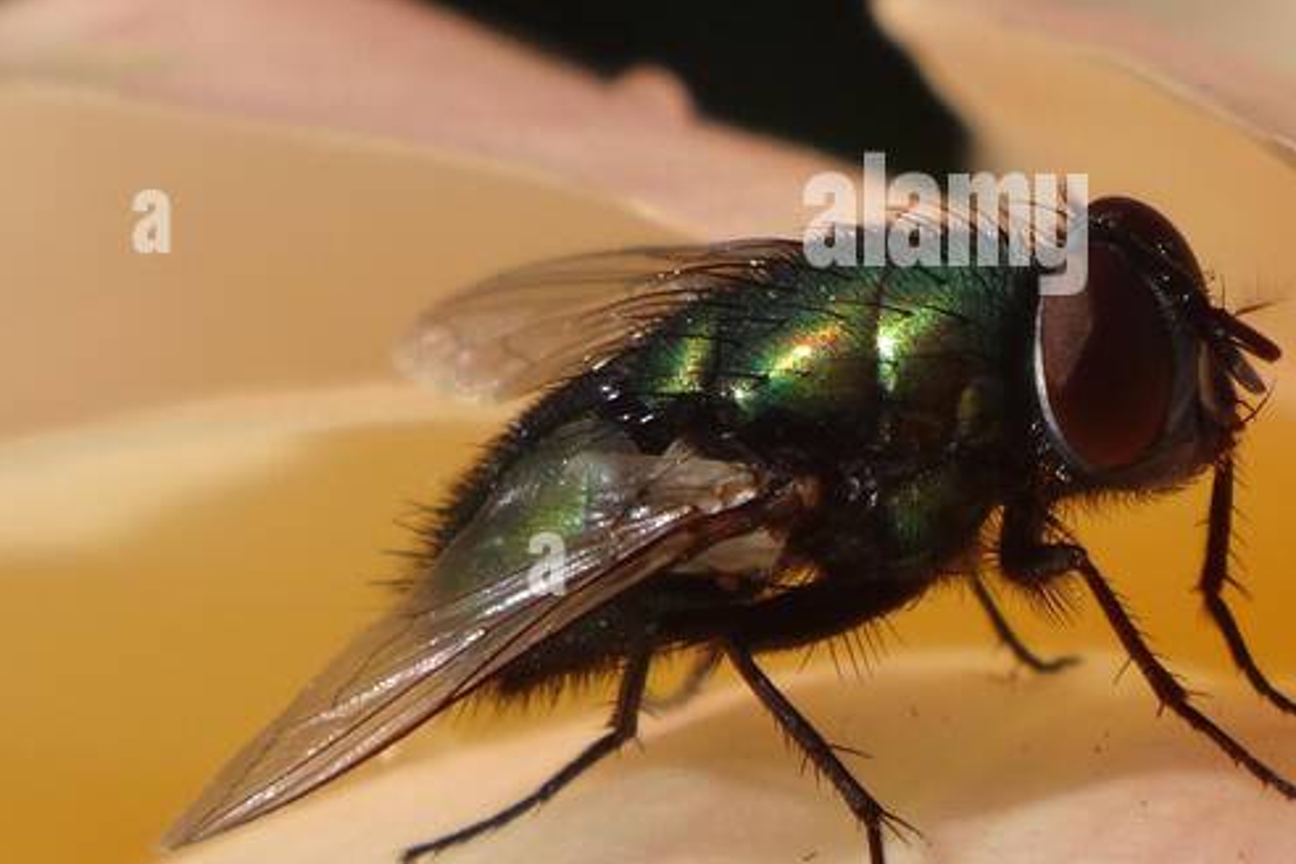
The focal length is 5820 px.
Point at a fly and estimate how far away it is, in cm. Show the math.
Pixel: (783, 493)
Endpoints: (177, 820), (1276, 349)
Span in the image = sqrt((1276 - 177)^2 + (820 - 349)^2) = 1196 px
True span ≈ 1.0 cm
Distance from the camera = focal length * true span / span in the image = 5820 * 1.0 / 1196 = 4.9 cm
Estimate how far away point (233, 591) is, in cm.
4.7
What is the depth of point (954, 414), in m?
0.049
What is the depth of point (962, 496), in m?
0.049
